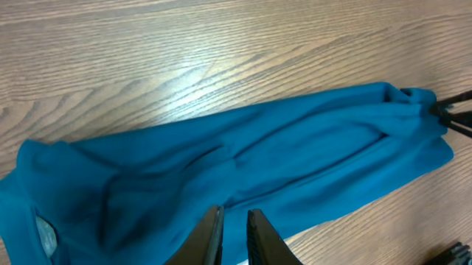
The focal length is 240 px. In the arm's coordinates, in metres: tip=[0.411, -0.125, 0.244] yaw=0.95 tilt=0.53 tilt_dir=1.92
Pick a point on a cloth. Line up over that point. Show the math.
Cloth: at (300, 157)
Where the gripper would land: (179, 154)
Offset right in the picture ≈ 0.188 m
Offset up in the picture ≈ -0.010 m
Picture right, in the arm's axes = (cos(yaw), sin(yaw)) = (cos(0.95), sin(0.95)) = (0.582, 0.813)
Picture up, in the arm's axes = (-sin(yaw), cos(yaw)) = (-0.813, 0.582)
Move = offset right × picture right + offset up × picture up = 0.188 × (0.582, 0.813) + (-0.010) × (-0.813, 0.582) = (0.118, 0.147) m
Goal = tip + move = (0.411, -0.125) + (0.118, 0.147) = (0.529, 0.022) m
Length of the move = √(0.118² + 0.147²) = 0.189 m
Already lined up (within 0.02 m)? 0.189 ≥ 0.02, so no
